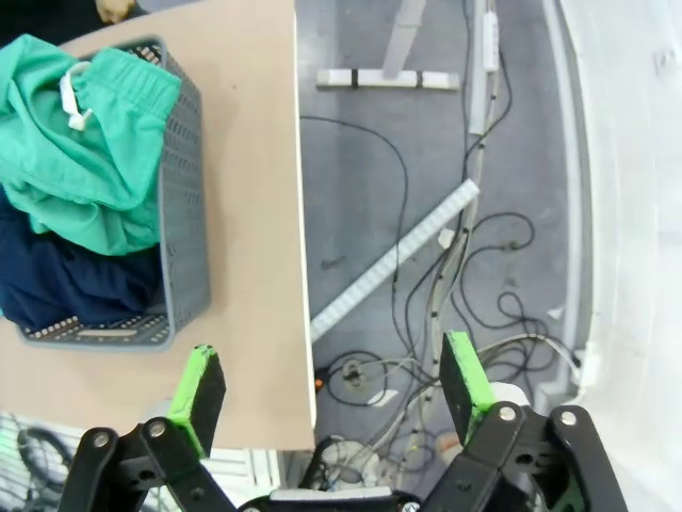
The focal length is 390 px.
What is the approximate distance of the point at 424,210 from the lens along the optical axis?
3.689ft

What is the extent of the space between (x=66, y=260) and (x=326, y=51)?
1.030 metres

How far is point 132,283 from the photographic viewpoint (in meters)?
0.382

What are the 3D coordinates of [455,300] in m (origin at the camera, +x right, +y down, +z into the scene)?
(0.340, 0.116, 1.161)

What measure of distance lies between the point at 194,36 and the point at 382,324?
37.41 inches

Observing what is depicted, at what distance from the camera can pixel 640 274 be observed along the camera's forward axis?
86.8 centimetres

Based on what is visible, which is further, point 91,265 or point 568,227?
point 568,227

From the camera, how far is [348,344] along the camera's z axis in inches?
46.53

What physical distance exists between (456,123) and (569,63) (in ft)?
1.620

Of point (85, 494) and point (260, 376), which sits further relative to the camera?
point (260, 376)

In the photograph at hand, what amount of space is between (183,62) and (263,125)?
148 mm

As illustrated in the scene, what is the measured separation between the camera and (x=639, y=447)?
2.684 feet

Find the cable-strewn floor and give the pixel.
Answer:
(423, 210)

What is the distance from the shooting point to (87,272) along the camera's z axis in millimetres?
348

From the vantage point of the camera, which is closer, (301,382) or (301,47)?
(301,382)

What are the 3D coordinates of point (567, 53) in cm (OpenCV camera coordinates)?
(76.2, -71.5, 103.9)

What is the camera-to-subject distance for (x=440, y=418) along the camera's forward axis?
1.245m

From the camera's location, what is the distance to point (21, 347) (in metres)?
0.452
